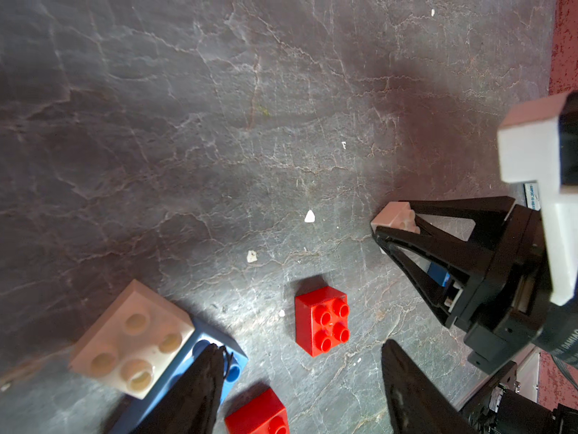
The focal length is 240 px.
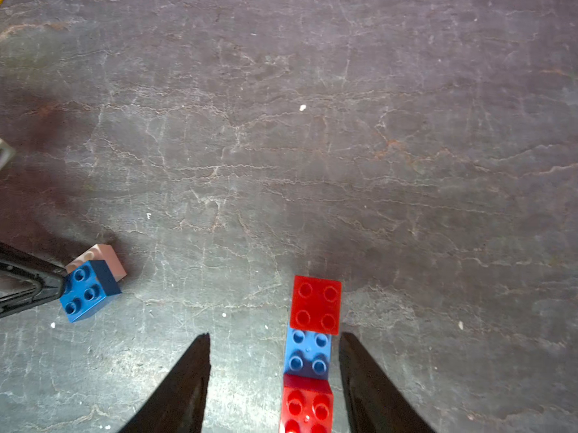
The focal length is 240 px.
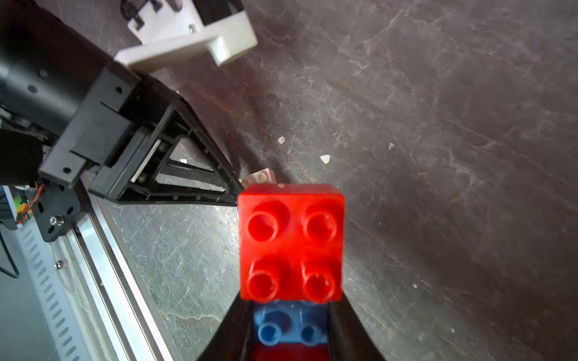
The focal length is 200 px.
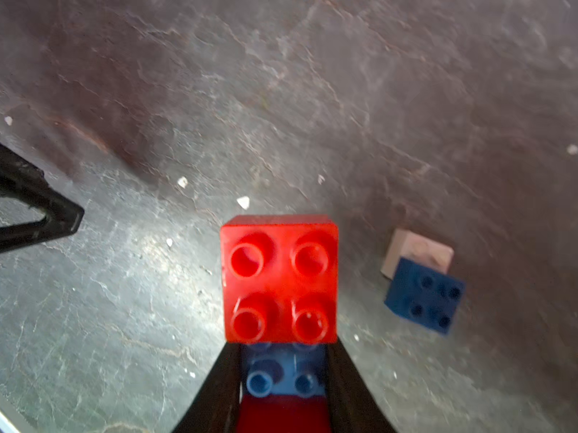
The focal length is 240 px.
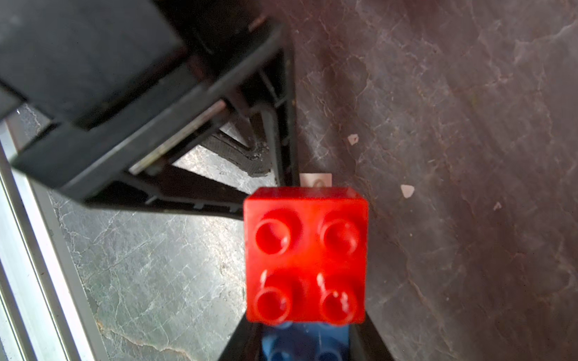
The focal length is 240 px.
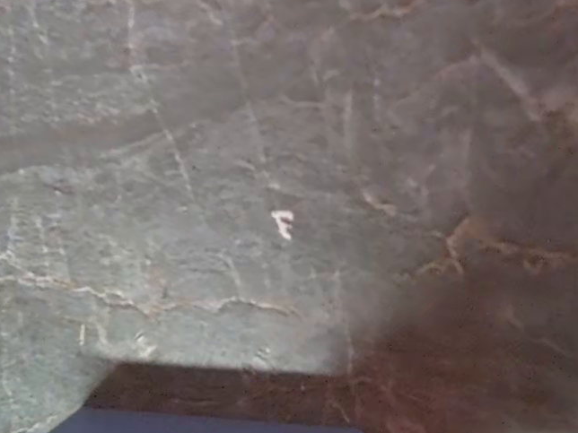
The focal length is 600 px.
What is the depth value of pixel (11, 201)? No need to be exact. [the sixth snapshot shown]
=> 134 mm
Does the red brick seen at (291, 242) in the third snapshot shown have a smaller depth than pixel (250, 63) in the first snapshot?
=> yes
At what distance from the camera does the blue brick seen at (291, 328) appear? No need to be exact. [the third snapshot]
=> 70 mm
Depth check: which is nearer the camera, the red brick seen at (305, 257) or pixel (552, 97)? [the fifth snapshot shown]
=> the red brick seen at (305, 257)
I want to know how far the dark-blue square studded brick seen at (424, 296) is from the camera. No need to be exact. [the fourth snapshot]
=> 147 mm
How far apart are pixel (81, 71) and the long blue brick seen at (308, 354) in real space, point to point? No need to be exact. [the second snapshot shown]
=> 347 mm
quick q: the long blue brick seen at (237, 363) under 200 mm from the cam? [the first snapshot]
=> yes
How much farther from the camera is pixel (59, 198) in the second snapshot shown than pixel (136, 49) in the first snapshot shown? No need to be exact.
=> 111 mm
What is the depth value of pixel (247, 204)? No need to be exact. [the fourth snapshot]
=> 182 mm
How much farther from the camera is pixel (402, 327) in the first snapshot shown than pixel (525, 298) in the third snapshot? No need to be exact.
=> 84 mm
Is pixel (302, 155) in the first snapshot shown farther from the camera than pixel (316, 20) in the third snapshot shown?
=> no
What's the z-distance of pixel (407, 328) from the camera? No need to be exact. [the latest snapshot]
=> 117 mm
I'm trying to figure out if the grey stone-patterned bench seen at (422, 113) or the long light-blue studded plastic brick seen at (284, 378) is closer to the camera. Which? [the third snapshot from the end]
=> the long light-blue studded plastic brick
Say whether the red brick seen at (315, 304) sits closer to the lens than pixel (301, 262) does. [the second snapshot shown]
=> yes
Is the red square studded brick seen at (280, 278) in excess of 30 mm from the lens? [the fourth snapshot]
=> yes
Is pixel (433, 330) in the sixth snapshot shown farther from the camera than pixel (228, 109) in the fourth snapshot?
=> no
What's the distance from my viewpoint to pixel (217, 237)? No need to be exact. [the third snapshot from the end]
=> 182 mm
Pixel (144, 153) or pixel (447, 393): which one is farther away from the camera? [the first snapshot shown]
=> pixel (447, 393)
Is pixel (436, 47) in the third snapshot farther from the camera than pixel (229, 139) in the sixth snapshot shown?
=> yes
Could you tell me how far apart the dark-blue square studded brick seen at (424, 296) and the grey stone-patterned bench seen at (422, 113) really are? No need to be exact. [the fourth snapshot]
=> 121 mm
